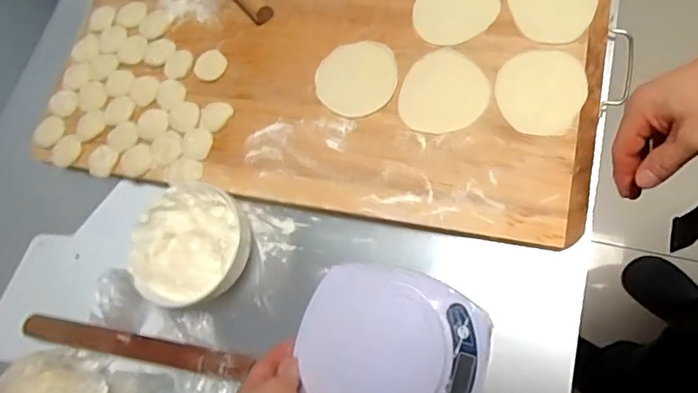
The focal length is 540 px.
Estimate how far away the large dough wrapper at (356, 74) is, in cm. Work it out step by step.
Opposite edges: (314, 79), (397, 79)
True size: about 9.6 cm
Size in the image = 397 - 314 = 83 px
Distance = focal length * true size / size in the image = 540 * 9.6 / 83 = 62.5 cm
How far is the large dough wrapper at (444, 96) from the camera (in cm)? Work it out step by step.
Opposite edges: (399, 92), (491, 92)
True size: about 10.1 cm
Size in the image = 491 - 399 = 92 px
Distance = focal length * true size / size in the image = 540 * 10.1 / 92 = 59.3 cm
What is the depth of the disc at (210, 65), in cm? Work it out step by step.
Opposite edges: (198, 78), (222, 54)
True size: about 4.2 cm
Size in the image = sqrt((222 - 198)^2 + (78 - 54)^2) = 34 px
Distance = focal length * true size / size in the image = 540 * 4.2 / 34 = 66.7 cm
